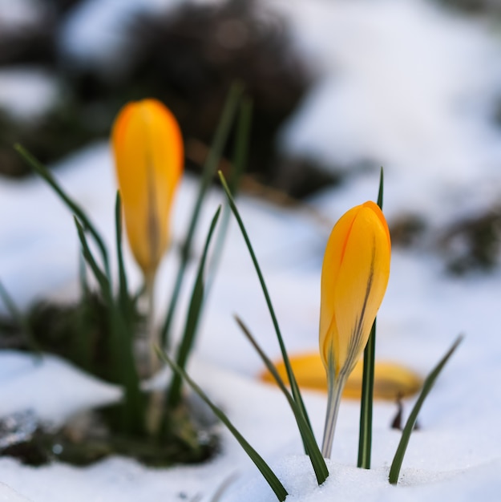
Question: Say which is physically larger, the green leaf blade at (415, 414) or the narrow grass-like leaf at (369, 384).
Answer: The narrow grass-like leaf.

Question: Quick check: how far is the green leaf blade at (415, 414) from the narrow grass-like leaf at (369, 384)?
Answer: Roughly 1.8 centimeters.

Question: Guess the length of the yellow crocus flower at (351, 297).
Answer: Roughly 5.1 centimeters.

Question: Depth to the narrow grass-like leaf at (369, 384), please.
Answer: Roughly 20.7 centimeters.

